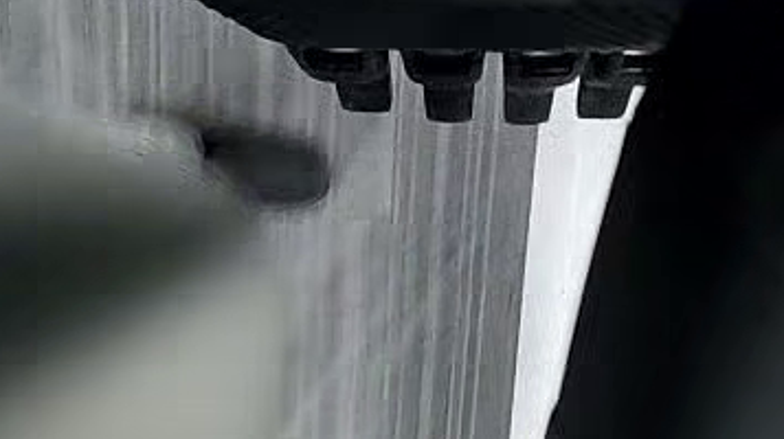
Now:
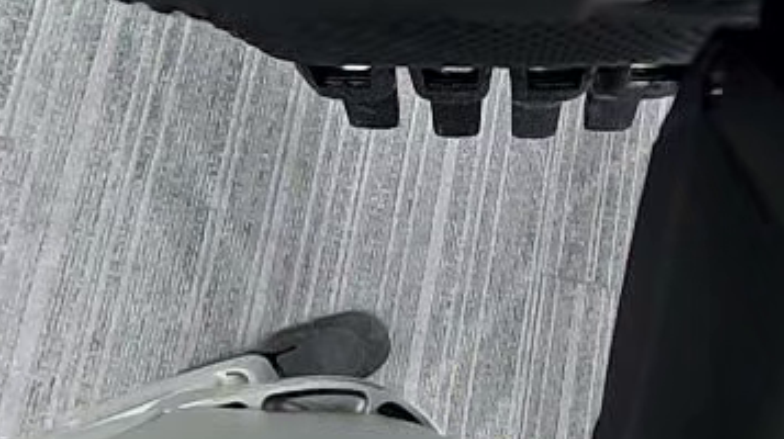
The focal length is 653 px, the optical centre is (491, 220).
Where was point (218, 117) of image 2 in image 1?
out of view
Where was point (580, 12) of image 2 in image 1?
on the gripper
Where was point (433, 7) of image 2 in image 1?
on the gripper
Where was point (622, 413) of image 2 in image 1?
on the gripper
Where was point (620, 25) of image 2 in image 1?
on the gripper
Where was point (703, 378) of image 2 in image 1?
on the gripper
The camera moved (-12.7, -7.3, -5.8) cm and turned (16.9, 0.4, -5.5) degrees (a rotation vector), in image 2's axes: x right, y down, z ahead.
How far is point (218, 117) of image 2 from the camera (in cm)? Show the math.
In image 1: out of view, so can't triangulate
Depth ≈ 60.4 cm
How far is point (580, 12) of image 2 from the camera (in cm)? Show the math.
In image 1: it moves with the camera, so can't triangulate
Depth ≈ 6.8 cm
